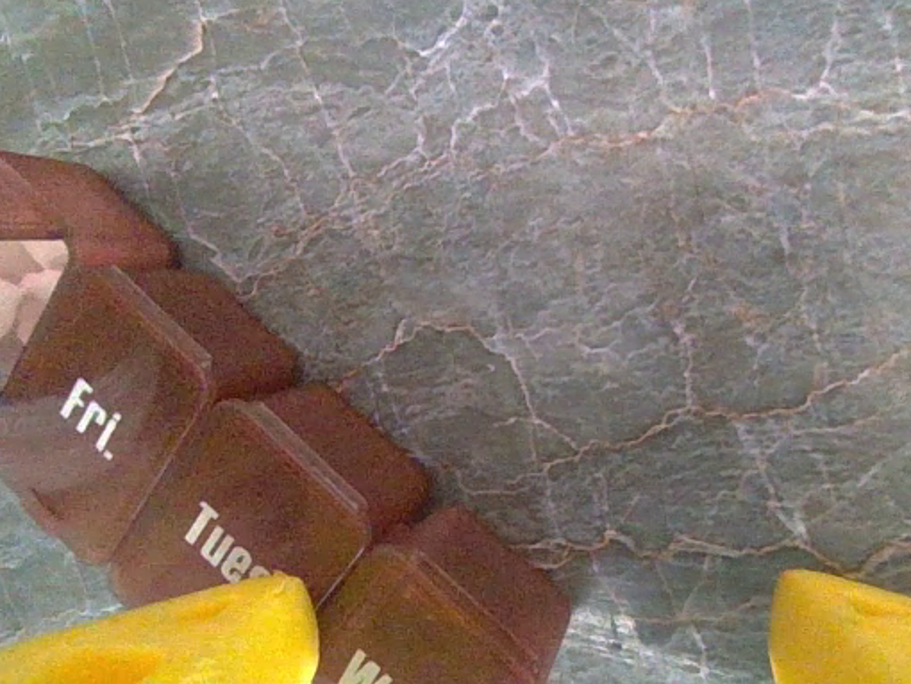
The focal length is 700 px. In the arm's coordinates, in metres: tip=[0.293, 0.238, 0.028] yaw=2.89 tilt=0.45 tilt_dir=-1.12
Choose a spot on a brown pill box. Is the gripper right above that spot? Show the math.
Brown pill box: pixel (443, 629)
Going straight down, the gripper lands at: (538, 605)
Error right in the picture ≈ -0.010 m
Error up in the picture ≈ -0.001 m
Picture right, in the arm's axes = (cos(yaw), sin(yaw)) = (cos(2.89), sin(2.89)) = (-0.969, 0.249)
Picture up, in the arm's axes = (-sin(yaw), cos(yaw)) = (-0.249, -0.969)
Move = error right × picture right + error up × picture up = -0.010 × (-0.969, 0.249) + (-0.001) × (-0.249, -0.969) = (0.010, -0.002) m
Target = tip + move = (0.293, 0.238) + (0.010, -0.002) = (0.303, 0.236) m
Length of the move = √(0.010² + (-0.002)²) = 0.010 m
Lined up (within 0.02 m)? 0.010 < 0.02, so yes
